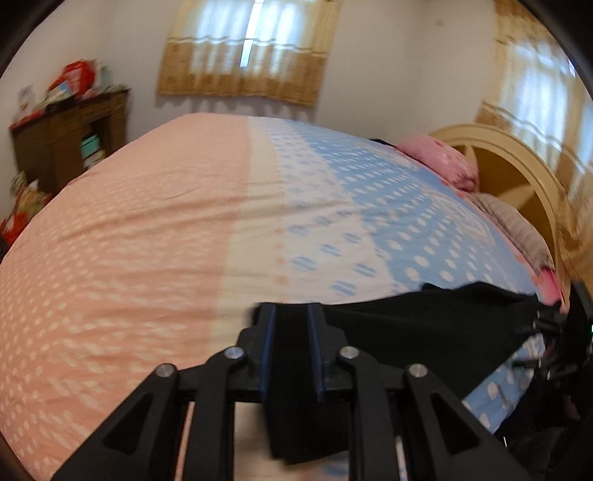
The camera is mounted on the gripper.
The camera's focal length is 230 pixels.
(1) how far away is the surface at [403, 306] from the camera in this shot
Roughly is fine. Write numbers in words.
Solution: nine inches
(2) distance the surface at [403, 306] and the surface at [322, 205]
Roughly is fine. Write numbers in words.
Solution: nine inches
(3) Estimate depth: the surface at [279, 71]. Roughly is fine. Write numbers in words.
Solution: sixty-one inches
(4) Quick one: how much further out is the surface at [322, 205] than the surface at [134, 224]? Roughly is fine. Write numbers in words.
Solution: six inches
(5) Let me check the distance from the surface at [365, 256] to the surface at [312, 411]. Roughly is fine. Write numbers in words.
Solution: nine inches
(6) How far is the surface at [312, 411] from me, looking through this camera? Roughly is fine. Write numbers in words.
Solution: five inches
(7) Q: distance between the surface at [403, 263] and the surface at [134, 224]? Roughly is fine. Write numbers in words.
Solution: fifteen inches
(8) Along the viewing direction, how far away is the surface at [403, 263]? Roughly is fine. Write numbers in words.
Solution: thirteen inches
